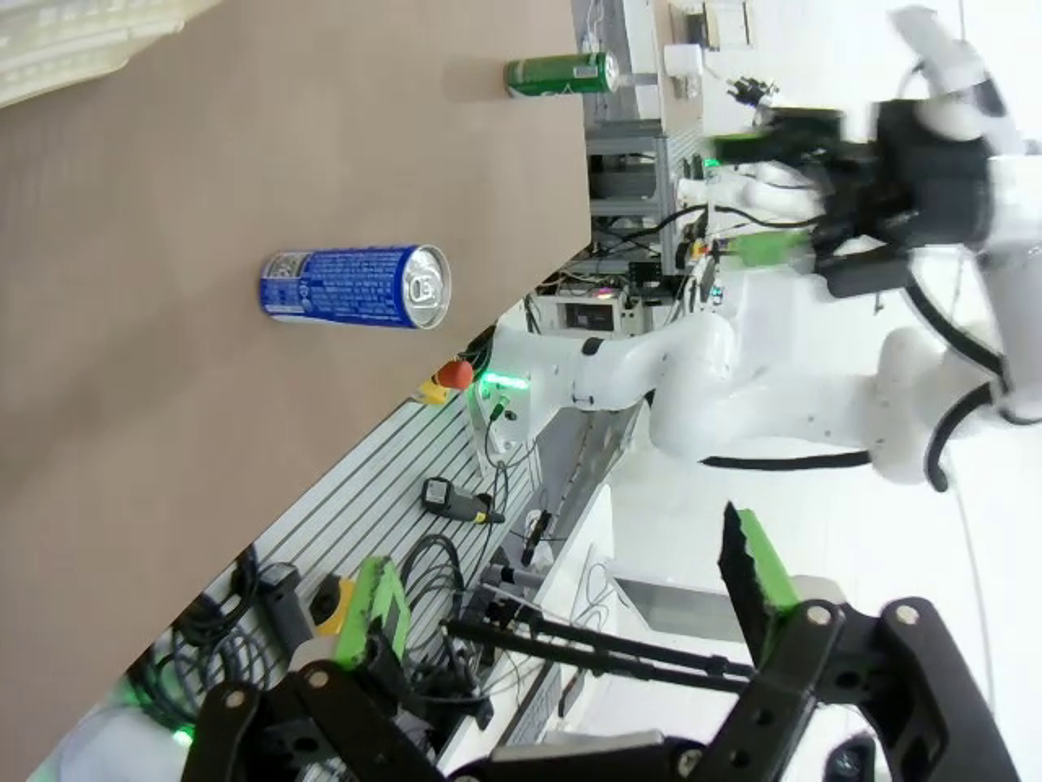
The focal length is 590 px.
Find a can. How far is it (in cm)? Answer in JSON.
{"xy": [363, 285], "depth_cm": 34.2}
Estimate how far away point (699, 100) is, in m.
2.588
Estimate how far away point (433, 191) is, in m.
0.564
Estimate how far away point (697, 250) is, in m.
2.709
